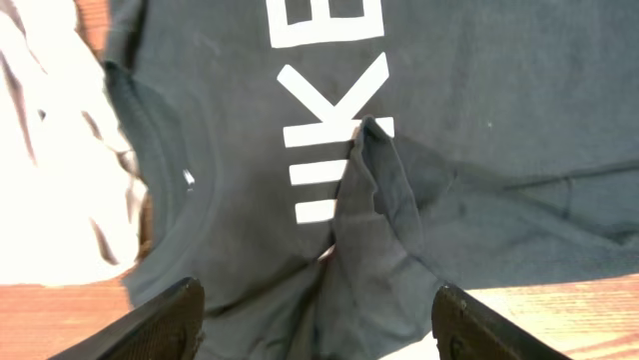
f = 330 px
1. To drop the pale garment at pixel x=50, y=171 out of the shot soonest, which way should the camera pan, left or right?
Right
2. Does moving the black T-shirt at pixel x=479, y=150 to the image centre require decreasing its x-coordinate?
Yes
